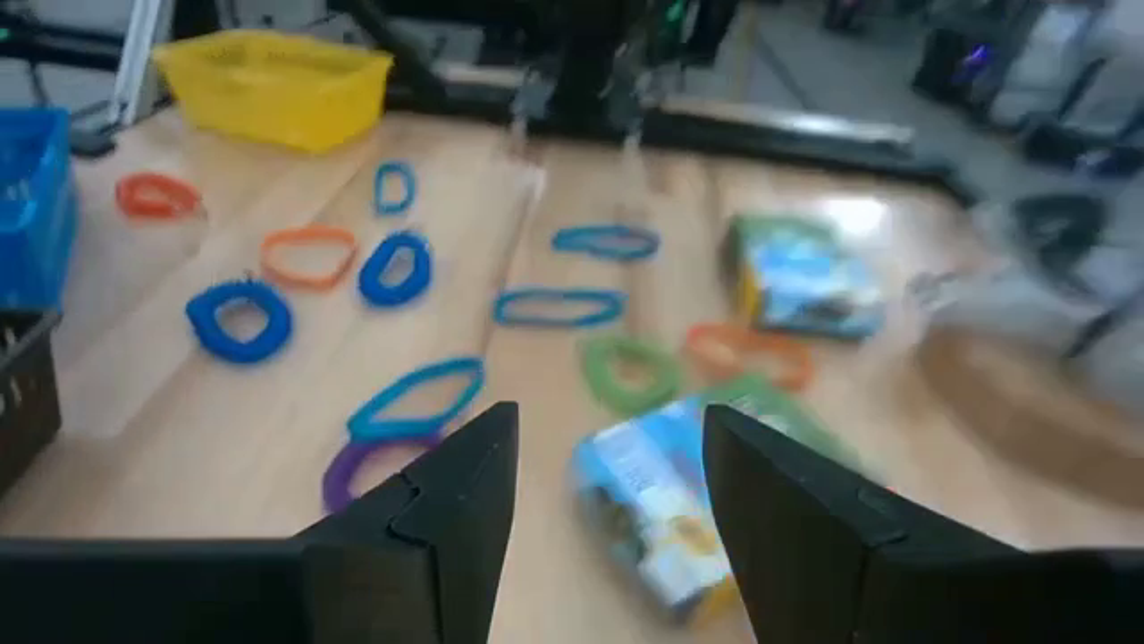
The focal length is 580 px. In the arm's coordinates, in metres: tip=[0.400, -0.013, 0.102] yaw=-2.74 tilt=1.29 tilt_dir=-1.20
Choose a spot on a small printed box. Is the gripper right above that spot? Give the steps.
Small printed box: pixel (637, 464)
Going straight down, the gripper lands: below the picture
Error right in the picture ≈ 0.027 m
Error up in the picture ≈ 0.070 m
Picture right, in the arm's axes = (cos(yaw), sin(yaw)) = (cos(-2.74), sin(-2.74)) = (-0.920, -0.391)
Picture up, in the arm's axes = (-sin(yaw), cos(yaw)) = (0.391, -0.920)
Move = error right × picture right + error up × picture up = 0.027 × (-0.920, -0.391) + 0.070 × (0.391, -0.920) = (0.003, -0.075) m
Target = tip + move = (0.400, -0.013) + (0.003, -0.075) = (0.403, -0.088) m
Length of the move = √(0.003² + (-0.075)²) = 0.075 m
Lined up (within 0.02 m)? 0.075 ≥ 0.02, so no
